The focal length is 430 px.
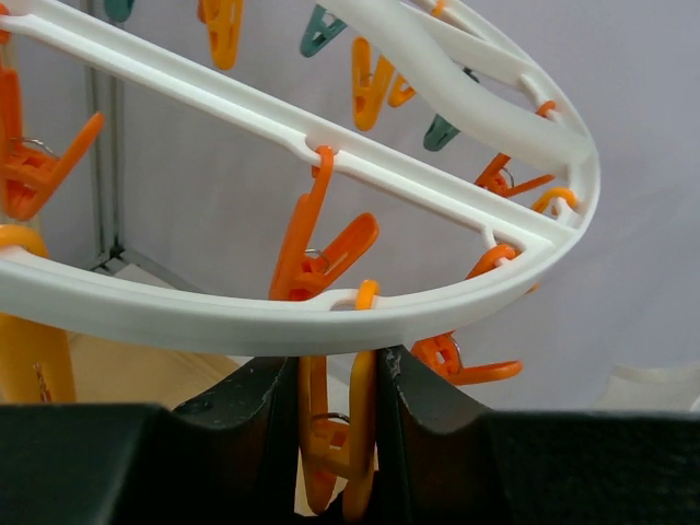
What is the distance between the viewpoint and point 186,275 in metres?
0.673

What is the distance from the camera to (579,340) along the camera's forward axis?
0.493 m

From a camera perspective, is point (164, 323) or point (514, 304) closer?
point (164, 323)

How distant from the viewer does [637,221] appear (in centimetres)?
41.0

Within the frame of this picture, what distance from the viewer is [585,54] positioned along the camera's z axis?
363 mm

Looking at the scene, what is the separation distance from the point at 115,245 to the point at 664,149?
72.7cm

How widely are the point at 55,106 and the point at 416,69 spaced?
19.28 inches

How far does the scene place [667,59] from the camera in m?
0.346

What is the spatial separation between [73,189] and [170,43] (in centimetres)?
24.7

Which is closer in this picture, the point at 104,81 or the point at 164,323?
the point at 164,323

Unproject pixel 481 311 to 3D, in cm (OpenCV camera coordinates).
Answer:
(3.8, 1.3, 12.4)

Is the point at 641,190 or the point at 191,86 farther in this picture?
the point at 641,190

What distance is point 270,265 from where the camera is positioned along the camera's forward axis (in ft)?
1.970

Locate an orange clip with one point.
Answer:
(350,438)

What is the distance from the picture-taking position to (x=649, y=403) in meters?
0.288

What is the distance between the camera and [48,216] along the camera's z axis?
0.561 m

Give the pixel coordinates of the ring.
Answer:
(328, 317)

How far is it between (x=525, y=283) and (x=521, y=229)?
0.023 metres

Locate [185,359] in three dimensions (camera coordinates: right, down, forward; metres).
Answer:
(-0.212, 0.120, 0.550)
